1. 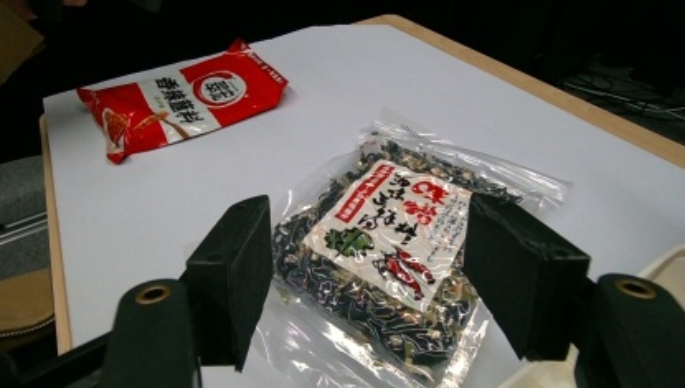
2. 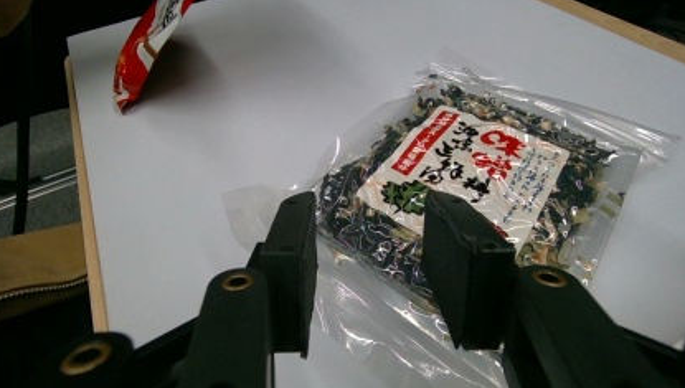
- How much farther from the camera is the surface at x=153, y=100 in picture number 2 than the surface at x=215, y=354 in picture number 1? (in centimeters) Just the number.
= 26.5
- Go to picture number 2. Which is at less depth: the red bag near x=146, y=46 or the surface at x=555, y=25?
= red bag near x=146, y=46
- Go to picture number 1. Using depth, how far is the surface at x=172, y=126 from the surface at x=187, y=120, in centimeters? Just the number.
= 2.3
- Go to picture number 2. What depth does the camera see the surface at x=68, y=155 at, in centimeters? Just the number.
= 124.6
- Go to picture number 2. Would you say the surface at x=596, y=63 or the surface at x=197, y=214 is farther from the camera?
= surface at x=596, y=63
